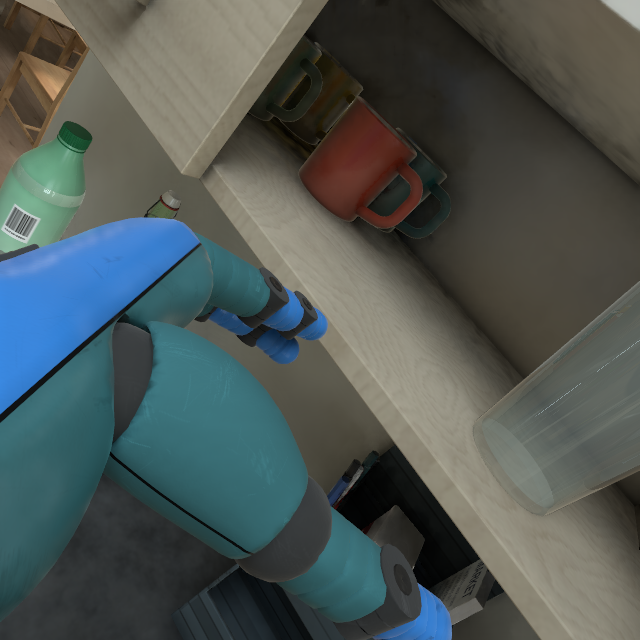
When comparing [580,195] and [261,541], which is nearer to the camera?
[261,541]

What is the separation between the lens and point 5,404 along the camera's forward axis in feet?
0.191

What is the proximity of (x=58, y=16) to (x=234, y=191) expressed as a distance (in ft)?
9.448

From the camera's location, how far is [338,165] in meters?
0.442

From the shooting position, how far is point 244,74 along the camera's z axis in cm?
30.4

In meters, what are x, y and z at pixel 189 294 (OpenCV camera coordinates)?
(-0.029, -0.006, 0.112)

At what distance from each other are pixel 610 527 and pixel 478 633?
11.37 inches

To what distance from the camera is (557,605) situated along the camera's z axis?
254mm

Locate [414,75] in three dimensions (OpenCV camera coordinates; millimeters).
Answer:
(112, -289, 591)

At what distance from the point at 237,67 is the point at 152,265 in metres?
0.250

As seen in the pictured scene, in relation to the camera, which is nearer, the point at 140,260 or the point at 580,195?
the point at 140,260

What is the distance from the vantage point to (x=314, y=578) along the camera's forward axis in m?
0.103

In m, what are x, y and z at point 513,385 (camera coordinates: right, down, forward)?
(0.192, 0.065, 0.496)

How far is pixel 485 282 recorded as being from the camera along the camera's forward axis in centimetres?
56.0

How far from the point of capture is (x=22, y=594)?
6.2cm

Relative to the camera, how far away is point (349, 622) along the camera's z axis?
0.375 ft

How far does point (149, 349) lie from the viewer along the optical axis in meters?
0.085

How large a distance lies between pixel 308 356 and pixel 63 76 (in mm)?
2636

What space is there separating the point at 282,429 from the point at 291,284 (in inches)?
8.88

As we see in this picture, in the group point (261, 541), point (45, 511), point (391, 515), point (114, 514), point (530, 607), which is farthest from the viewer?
point (114, 514)

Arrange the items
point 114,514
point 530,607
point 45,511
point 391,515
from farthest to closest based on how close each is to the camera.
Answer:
point 114,514
point 391,515
point 530,607
point 45,511

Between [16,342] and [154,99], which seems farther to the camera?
[154,99]

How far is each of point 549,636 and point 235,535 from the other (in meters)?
0.237
